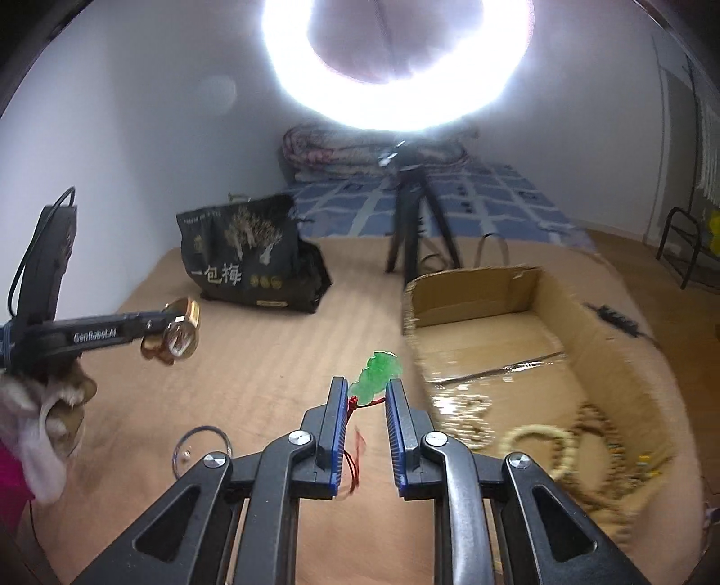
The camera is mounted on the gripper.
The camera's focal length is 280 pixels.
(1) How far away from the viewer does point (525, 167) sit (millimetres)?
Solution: 1166 mm.
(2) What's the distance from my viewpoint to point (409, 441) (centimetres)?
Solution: 7.5 cm.
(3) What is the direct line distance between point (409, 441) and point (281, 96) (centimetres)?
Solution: 132.4 cm.
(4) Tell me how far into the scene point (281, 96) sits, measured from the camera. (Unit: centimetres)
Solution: 89.0 cm.
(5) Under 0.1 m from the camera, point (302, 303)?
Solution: No.
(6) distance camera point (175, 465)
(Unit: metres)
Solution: 0.190 m.
